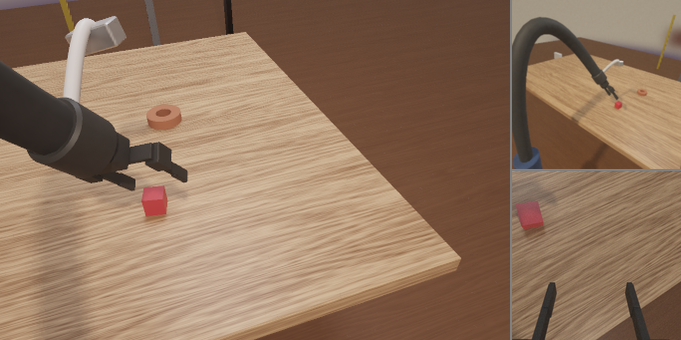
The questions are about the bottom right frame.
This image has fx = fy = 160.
the cube observed depth (inches) = 9.3
the cube side relative to gripper (left/right) = left
